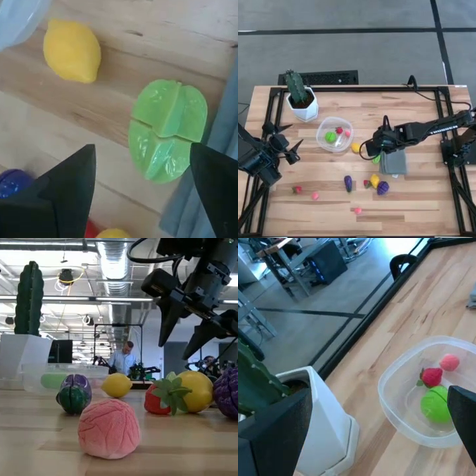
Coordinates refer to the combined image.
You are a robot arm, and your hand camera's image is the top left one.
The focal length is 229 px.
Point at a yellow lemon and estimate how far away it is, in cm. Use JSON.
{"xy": [73, 49], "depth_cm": 16.6}
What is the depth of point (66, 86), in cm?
21.8
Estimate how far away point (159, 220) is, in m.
0.198
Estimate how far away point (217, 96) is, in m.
0.165
